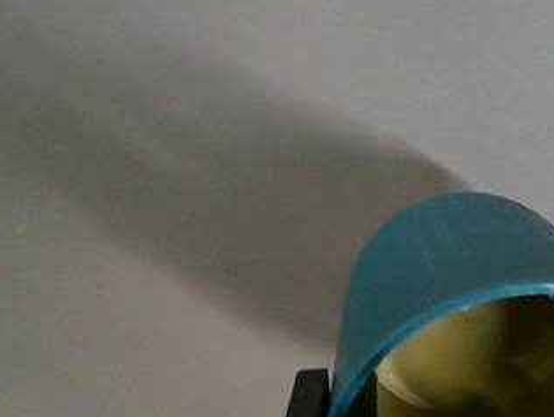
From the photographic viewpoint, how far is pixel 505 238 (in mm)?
152

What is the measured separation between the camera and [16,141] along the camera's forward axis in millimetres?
279

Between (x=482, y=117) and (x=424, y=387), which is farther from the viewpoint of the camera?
(x=482, y=117)

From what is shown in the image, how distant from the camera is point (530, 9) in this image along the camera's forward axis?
226mm

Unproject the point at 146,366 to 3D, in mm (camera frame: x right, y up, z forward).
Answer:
(-51, -64, 294)

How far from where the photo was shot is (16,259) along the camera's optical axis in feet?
0.96

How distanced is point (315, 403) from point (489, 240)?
5.1 cm

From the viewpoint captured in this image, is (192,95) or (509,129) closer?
(509,129)

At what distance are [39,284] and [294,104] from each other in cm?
12.8

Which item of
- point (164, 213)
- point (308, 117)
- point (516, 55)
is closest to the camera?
point (516, 55)

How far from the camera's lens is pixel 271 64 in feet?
0.82

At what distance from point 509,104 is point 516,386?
0.10 m

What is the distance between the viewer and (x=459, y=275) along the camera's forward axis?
0.414 ft

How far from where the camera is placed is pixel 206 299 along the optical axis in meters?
0.28

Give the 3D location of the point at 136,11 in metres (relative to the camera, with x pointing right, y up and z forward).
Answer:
(-0.051, 0.073, 0.255)

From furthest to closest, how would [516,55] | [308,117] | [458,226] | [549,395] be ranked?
[308,117] → [516,55] → [549,395] → [458,226]

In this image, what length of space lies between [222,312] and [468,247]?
15.3 cm

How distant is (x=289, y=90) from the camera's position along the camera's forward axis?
252 mm

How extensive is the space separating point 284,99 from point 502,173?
0.09m

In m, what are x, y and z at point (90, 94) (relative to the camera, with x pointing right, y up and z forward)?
(-0.069, 0.044, 0.267)

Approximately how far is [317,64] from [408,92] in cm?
3.5

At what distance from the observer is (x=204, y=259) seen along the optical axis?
0.905 ft

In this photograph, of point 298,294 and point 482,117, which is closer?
point 482,117
